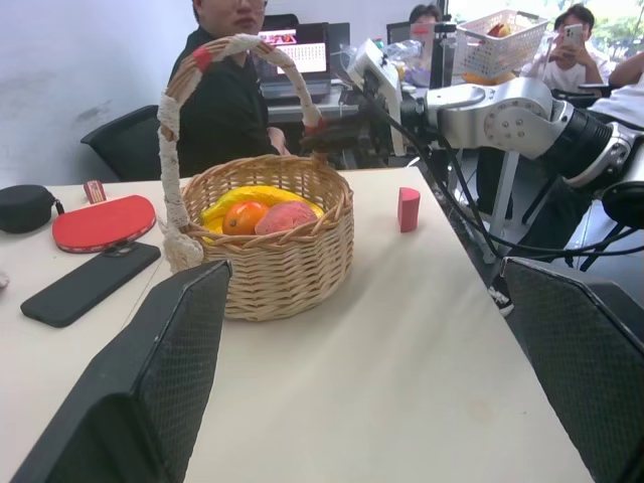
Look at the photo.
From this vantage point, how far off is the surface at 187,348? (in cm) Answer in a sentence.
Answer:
It's 7 cm away.
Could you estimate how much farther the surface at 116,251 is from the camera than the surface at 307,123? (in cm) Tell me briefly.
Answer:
by 14 cm
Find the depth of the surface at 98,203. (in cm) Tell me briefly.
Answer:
Roughly 71 cm.
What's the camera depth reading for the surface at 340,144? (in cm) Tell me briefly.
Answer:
44 cm or so.
